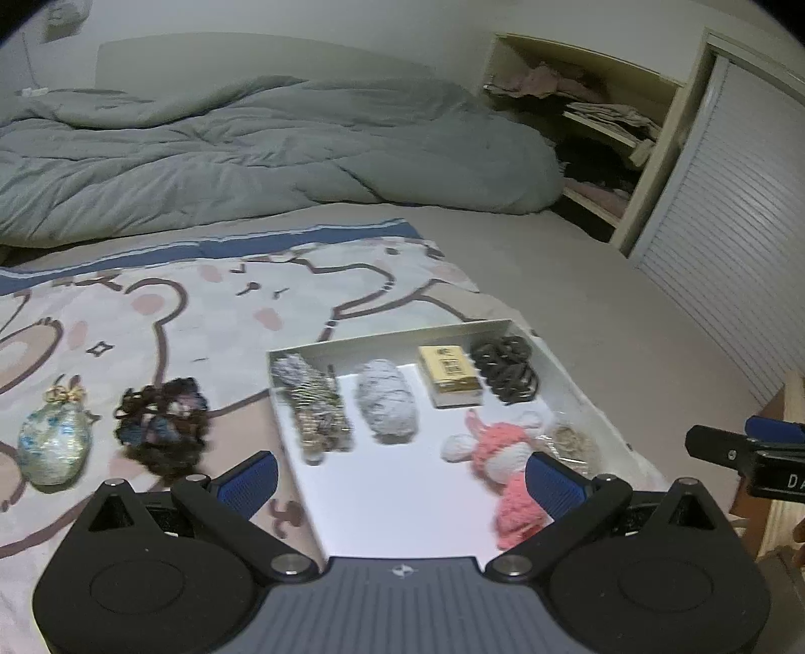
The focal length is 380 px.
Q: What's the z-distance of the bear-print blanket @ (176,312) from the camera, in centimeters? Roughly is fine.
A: Roughly 41 centimeters
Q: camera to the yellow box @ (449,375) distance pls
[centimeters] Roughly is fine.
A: Roughly 41 centimeters
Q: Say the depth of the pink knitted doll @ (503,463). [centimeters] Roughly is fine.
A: Roughly 32 centimeters
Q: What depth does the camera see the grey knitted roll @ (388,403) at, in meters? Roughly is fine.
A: Roughly 0.34 meters
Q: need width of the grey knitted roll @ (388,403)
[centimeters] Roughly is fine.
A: Roughly 5 centimeters
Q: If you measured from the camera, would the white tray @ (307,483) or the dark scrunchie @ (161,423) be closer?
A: The dark scrunchie
